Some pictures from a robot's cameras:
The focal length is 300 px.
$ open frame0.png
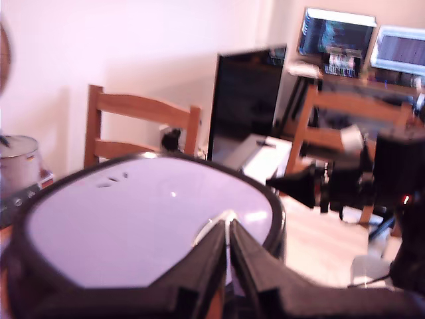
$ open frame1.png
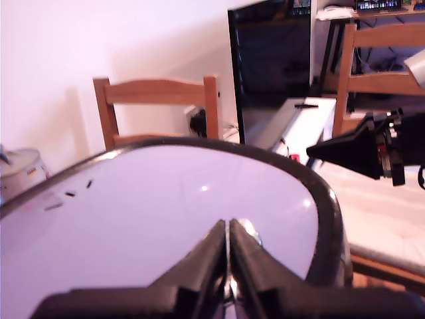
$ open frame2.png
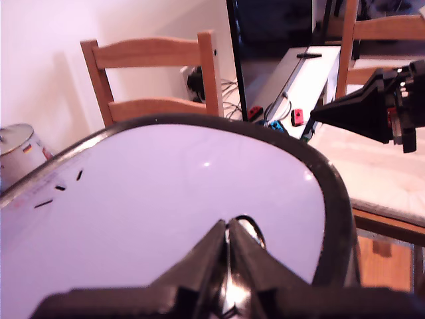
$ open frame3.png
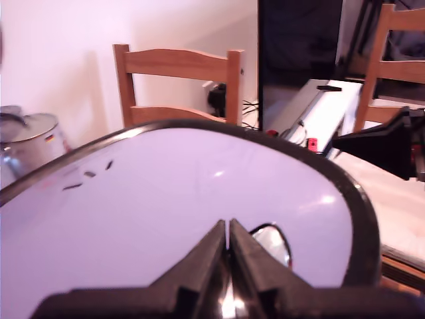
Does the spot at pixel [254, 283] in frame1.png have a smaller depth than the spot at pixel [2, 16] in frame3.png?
yes
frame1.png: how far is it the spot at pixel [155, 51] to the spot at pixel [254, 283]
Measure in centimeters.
around 101.8 cm
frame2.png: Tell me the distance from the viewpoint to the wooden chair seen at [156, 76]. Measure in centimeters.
around 97.8 cm
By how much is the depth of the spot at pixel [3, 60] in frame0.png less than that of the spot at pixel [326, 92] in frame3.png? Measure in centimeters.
93.0 cm
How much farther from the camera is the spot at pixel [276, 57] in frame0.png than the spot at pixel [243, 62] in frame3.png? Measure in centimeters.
92.2 cm
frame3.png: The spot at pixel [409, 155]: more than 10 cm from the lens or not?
yes
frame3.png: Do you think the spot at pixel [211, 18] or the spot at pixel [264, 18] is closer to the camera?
the spot at pixel [264, 18]
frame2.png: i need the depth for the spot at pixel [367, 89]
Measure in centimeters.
around 32.6 cm
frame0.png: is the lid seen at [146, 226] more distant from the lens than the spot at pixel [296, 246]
no
